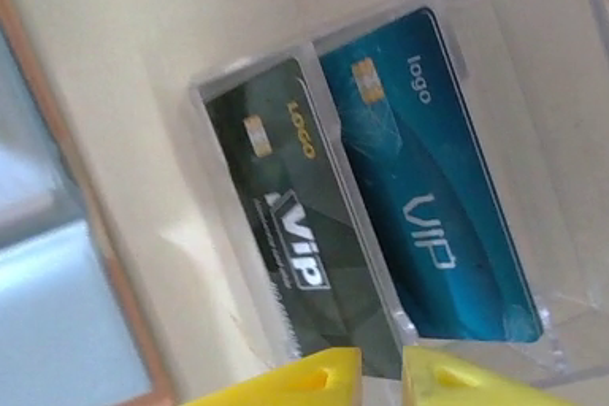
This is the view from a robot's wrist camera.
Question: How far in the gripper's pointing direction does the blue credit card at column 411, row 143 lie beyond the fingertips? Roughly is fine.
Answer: 8 centimetres

